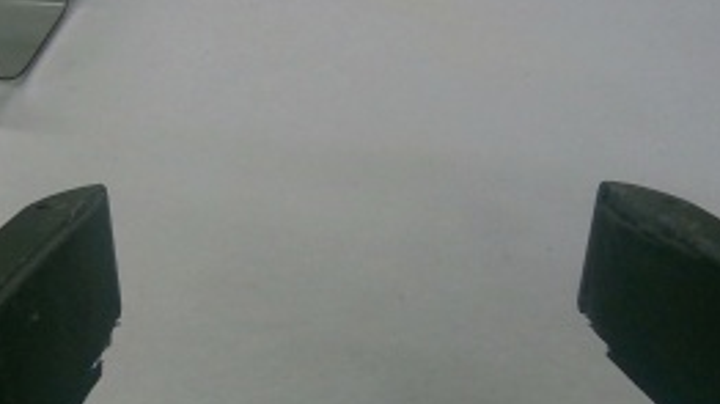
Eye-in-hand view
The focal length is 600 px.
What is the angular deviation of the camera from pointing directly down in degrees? approx. 36 deg
